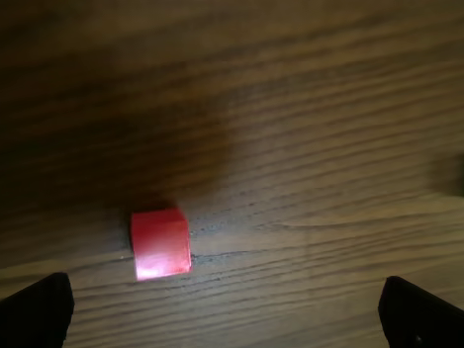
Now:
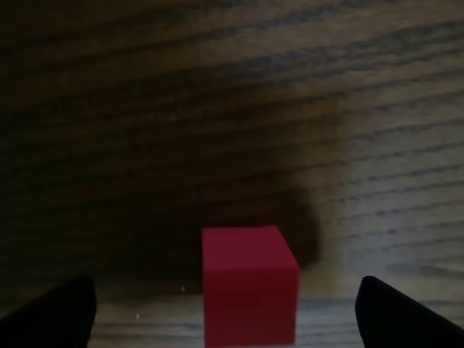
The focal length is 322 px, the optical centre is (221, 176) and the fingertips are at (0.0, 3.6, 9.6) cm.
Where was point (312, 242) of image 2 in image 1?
[203, 216]
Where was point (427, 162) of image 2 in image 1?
[265, 160]
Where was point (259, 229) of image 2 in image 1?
[165, 211]
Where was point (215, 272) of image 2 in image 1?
[139, 234]
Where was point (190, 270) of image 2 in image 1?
[125, 244]
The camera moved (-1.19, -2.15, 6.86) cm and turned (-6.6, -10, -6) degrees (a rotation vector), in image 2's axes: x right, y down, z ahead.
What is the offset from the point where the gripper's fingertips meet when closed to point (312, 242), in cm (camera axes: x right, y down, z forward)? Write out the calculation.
Match in image 1: (203, 216)
Lens distortion: small
Without the rotation = (203, 216) rotated by (6.6, 10, 6) degrees = (257, 180)
Parallax in y = 180 - 242 = -62 px
Pixels from centre = 180 - 176 = 4 px
Depth = (focal length * move down - pixels from centre * move ahead) / parallax = (322 * (-2.15) - 4 * 6.86) / (-62) = (-692.3 - 27.44) / (-62) = -719.74 / (-62) = 11.6 cm
Right of the camera = (x - centre x) * depth / focal length = (312 - 221) * 11.6 / 322 = 3.3 cm
Down from the camera = (y - centre y) * depth / focal length = (242 - 176) * 11.6 / 322 = 2.4 cm
Offset = (right, down, depth) - fingertips = (3.3, 2.4, 11.6) - (0.0, 3.6, 9.6) = (3.3, -1.2, 2.0) cm
Between the fingers? no
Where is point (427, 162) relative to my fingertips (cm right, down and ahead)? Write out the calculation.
Match in image 1: (265, 160)
Lens distortion: small
Without the rotation = (265, 160) rotated by (6.6, 10, 6) degrees = (329, 129)
Parallax in x = 329 - 427 = -98 px
Pixels from centre = 329 - 221 = 108 px
Depth = (focal length * move right - pixels from centre * move ahead) / parallax = (322 * (-1.19) - 108 * 6.86) / (-98) = (-383.18 - 740.88) / (-98) = -1124.06 / (-98) = 11.5 cm
Right of the camera = (x - centre x) * depth / focal length = (427 - 221) * 11.5 / 322 = 7.4 cm
Down from the camera = (y - centre y) * depth / focal length = (162 - 176) * 11.5 / 322 = -0.5 cm
Offset = (right, down, depth) - fingertips = (7.4, -0.5, 11.5) - (0.0, 3.6, 9.6) = (7.4, -4.1, 1.9) cm
Between the fingers? no
